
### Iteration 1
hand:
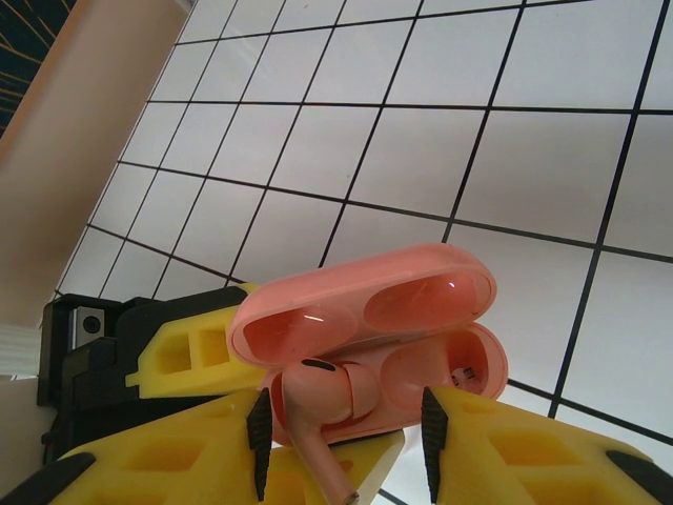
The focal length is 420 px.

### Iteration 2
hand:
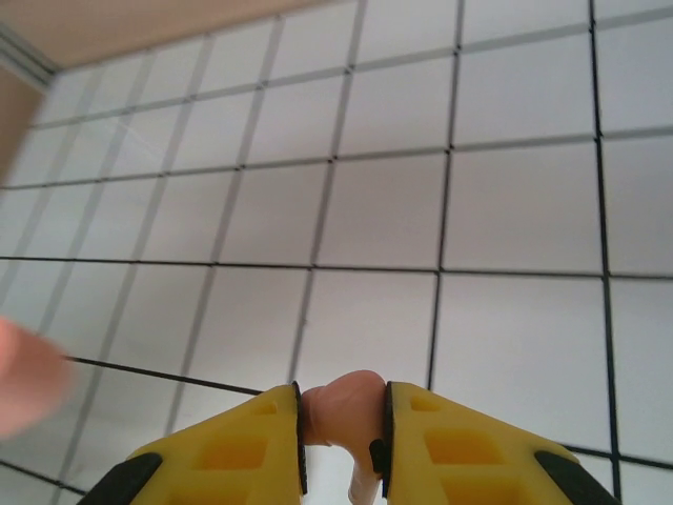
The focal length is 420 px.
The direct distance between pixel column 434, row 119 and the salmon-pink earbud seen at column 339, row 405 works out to 30 cm.
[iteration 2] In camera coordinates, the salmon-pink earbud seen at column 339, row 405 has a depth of 8 cm.
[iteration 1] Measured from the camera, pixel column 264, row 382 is 10 cm away.
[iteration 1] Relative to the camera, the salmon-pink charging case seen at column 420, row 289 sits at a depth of 9 cm.
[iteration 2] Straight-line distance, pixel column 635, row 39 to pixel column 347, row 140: 22 cm.
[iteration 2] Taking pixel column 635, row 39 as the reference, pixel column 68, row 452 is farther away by 6 cm.
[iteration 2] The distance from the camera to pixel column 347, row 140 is 36 cm.
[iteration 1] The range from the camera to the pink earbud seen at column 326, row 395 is 9 cm.
